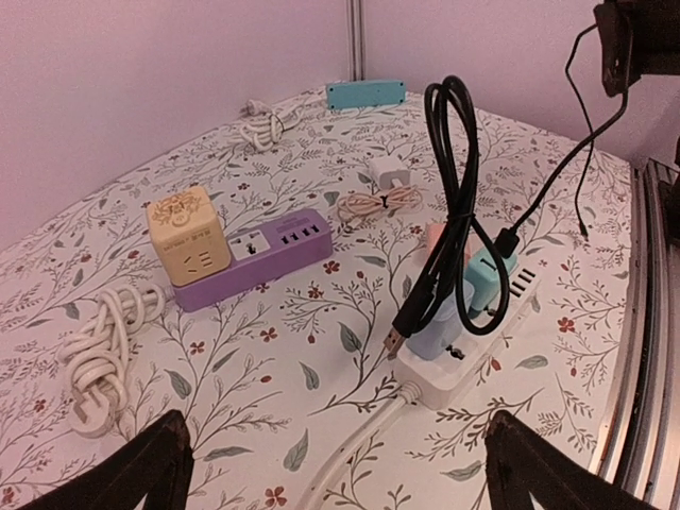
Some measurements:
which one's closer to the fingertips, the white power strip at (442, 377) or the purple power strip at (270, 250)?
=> the white power strip
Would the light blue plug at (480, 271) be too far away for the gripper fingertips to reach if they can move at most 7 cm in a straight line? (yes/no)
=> yes
